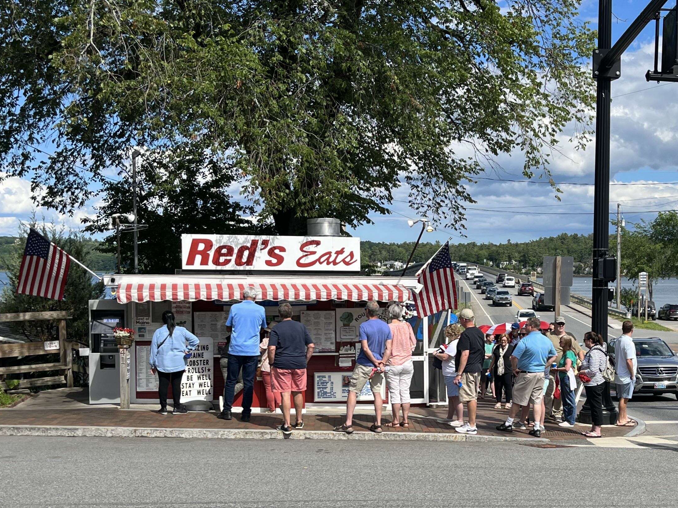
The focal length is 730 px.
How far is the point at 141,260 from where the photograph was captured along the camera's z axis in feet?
69.8

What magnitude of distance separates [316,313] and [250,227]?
937 centimetres

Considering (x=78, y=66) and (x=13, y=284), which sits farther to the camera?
(x=13, y=284)

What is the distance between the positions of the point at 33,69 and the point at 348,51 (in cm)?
725

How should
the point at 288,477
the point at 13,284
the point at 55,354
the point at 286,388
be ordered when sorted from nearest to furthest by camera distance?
1. the point at 288,477
2. the point at 286,388
3. the point at 55,354
4. the point at 13,284

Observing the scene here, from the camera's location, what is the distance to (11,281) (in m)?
19.7

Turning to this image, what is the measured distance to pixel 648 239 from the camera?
62.6 meters

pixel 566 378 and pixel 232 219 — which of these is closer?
pixel 566 378

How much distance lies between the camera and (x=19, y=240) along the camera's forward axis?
20.0 meters

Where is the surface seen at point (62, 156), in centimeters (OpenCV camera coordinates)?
(-764, -271, 2017)

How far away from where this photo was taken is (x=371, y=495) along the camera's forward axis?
21.1 feet

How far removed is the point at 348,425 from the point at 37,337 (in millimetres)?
11199

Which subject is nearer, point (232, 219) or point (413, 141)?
point (413, 141)

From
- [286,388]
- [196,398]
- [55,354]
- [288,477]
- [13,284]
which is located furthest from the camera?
[13,284]

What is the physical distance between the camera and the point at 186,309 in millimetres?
12379

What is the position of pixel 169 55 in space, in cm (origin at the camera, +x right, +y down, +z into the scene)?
(-352, -412, 1512)

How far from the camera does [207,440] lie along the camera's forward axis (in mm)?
9607

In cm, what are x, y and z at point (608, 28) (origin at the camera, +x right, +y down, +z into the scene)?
(460, -385, 1237)

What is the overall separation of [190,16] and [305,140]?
157 inches

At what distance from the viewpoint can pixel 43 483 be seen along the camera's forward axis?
263 inches

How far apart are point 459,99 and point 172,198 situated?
8.53 metres

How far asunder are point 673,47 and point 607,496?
18.9ft

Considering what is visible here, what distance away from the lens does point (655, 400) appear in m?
17.9
